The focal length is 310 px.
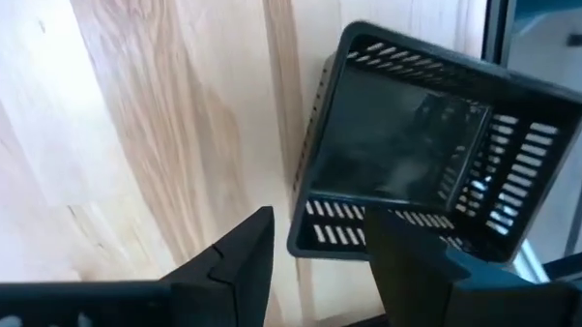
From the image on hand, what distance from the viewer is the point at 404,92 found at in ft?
0.69

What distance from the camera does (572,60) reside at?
245 mm

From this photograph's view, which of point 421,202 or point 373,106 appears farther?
point 421,202

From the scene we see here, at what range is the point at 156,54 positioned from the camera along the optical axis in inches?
6.63

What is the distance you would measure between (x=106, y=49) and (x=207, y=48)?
0.05 meters

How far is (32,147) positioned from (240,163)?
0.11 m

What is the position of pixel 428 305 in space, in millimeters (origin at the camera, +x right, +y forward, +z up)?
(29, 66, -30)

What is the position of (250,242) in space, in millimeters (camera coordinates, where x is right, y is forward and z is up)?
(-10, 76, -19)

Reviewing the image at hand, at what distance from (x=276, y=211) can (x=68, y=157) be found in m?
0.13

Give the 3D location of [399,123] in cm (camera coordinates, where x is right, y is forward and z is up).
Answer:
(7.6, 21.8, 2.8)

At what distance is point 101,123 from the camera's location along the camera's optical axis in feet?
0.57

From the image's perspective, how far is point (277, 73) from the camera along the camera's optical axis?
0.19 metres

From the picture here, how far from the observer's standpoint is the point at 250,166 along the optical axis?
20.5 centimetres

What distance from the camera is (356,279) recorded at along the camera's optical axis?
0.26m

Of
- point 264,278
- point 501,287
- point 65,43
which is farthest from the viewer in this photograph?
point 65,43

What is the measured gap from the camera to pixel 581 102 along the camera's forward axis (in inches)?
6.84

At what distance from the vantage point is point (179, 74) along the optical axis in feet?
0.57

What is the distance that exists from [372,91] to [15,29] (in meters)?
0.20

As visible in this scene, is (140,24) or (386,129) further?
(386,129)

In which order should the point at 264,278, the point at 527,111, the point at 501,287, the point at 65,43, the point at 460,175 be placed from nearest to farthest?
the point at 501,287 → the point at 264,278 → the point at 65,43 → the point at 527,111 → the point at 460,175

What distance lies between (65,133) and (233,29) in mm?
109

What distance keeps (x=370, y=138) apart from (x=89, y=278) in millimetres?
209

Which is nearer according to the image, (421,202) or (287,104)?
(287,104)
